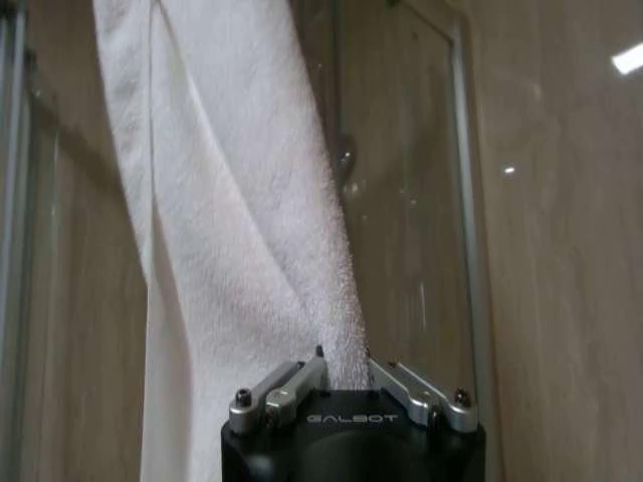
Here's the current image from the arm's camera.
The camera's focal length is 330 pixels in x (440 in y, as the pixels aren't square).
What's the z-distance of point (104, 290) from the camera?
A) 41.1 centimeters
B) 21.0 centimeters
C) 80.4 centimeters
C) 80.4 centimeters
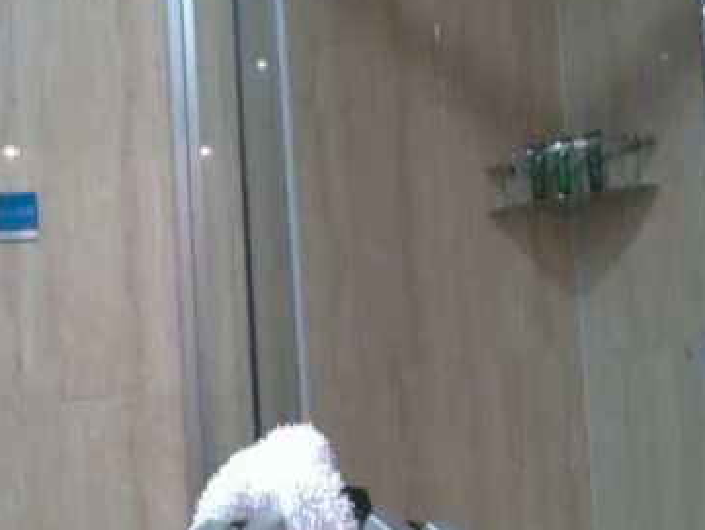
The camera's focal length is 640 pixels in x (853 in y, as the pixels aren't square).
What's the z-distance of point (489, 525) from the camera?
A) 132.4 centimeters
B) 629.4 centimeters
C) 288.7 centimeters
A) 132.4 centimeters
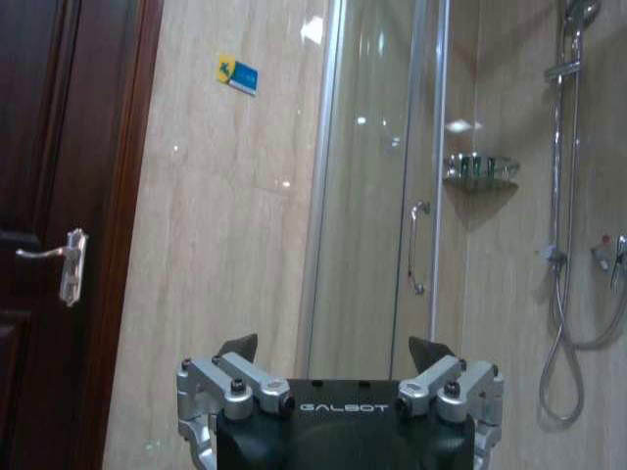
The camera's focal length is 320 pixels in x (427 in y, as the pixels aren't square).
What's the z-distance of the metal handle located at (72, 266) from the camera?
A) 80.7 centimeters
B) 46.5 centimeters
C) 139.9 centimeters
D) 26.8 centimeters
A) 80.7 centimeters
